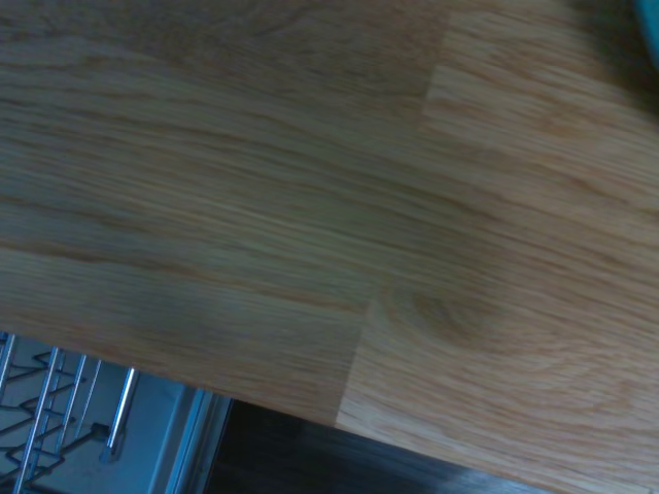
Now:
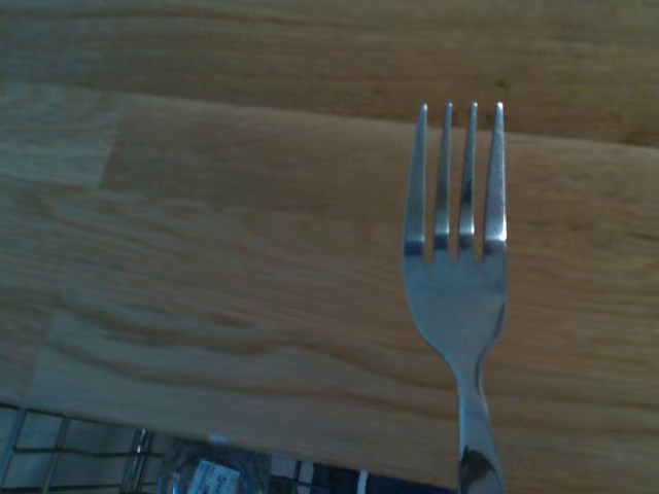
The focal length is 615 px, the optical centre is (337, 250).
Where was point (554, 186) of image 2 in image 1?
out of view
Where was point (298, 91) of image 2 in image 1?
out of view
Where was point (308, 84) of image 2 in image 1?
out of view
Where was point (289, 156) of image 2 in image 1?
out of view
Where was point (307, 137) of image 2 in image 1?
out of view
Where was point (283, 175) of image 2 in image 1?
out of view
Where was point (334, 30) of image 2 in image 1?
out of view
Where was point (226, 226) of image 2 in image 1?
out of view
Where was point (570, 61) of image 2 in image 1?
out of view
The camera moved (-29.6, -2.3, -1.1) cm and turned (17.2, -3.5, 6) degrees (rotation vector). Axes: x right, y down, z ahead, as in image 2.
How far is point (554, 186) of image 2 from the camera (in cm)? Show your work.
Match in image 1: out of view, so can't triangulate
Estimated depth ≈ 27.1 cm
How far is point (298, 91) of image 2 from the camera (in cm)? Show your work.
Match in image 1: out of view, so can't triangulate
Estimated depth ≈ 29.9 cm
